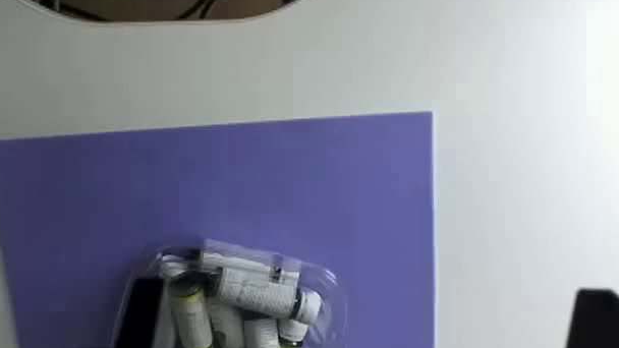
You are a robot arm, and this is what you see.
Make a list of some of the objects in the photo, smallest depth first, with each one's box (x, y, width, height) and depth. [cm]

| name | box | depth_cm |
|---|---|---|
| small white bottle | [213, 268, 109, 57] | 52.7 |
| small white bottle | [198, 248, 102, 38] | 54.7 |

